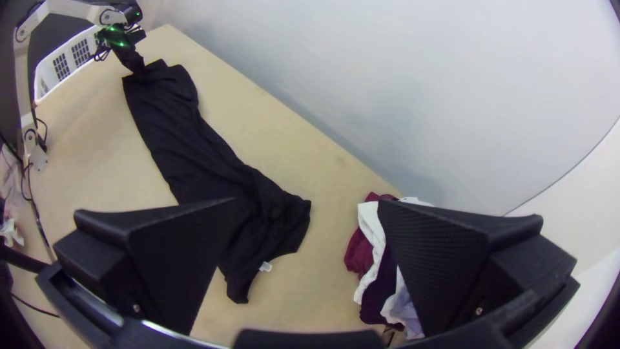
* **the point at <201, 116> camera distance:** 52.1 centimetres
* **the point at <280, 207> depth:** 41.4 centimetres
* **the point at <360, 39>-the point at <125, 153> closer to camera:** the point at <125, 153>
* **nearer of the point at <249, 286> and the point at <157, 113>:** the point at <249, 286>
